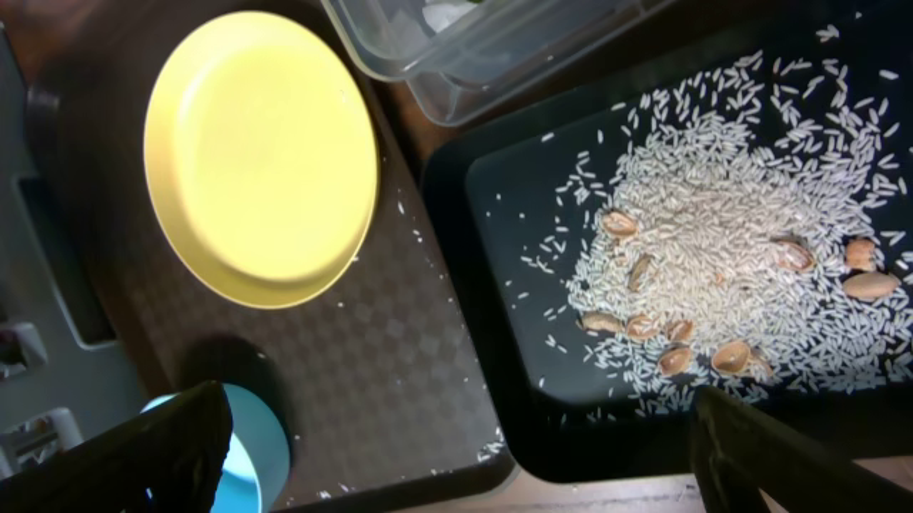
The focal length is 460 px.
Compared with the fingertips, the light blue bowl @ 254,468 sits off to the side by 13.1 cm left.
Your fingertips get to the black tray @ 568,448 if you move the hand 6.6 cm right, 14.0 cm down and 12.3 cm forward.
To be level with the light blue bowl @ 254,468, the gripper must still advance 14.3 cm.
To point right at the light blue bowl @ 254,468, the image-frame shift for the gripper is down.
